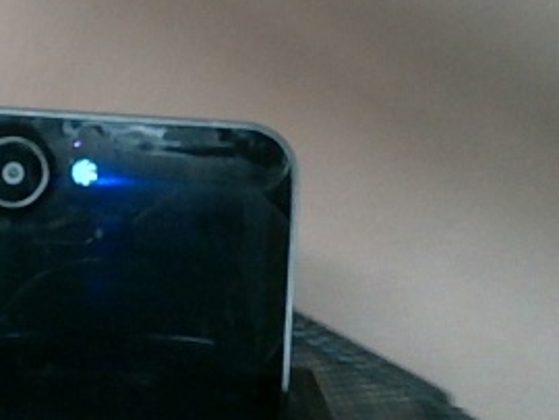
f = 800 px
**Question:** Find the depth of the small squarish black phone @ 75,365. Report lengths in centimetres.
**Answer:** 14.3

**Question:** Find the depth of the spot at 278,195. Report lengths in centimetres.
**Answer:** 14.9

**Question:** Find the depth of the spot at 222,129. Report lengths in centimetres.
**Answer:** 14.7

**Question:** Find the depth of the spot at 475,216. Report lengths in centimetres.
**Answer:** 34.8

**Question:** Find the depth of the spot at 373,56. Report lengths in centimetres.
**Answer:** 32.4

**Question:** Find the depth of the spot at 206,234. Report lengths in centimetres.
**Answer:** 14.6

